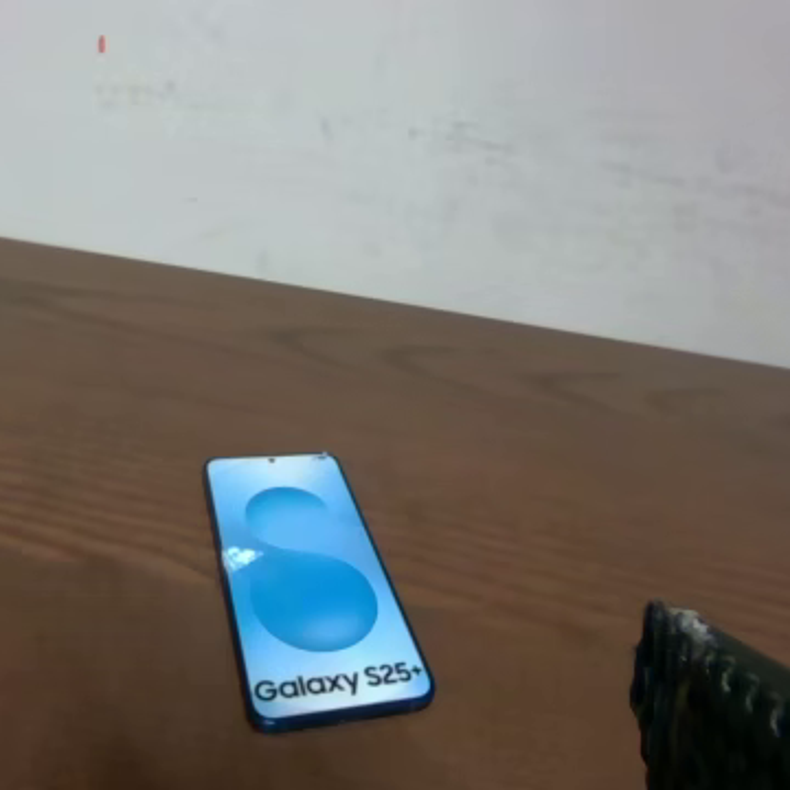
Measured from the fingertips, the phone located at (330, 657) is 8.0 in away.
